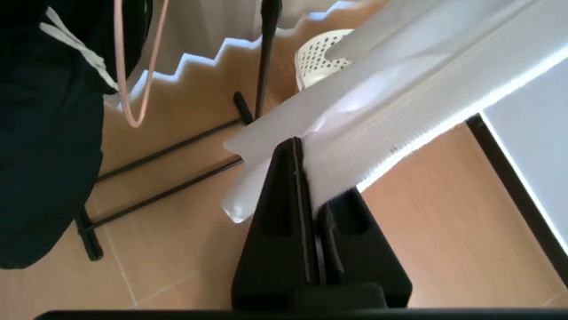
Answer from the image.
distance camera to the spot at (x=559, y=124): 40 in
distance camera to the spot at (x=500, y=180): 52 in
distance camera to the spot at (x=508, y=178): 50 in
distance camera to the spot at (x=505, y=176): 51 in
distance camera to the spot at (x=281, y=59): 54 in
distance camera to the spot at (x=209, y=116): 50 in
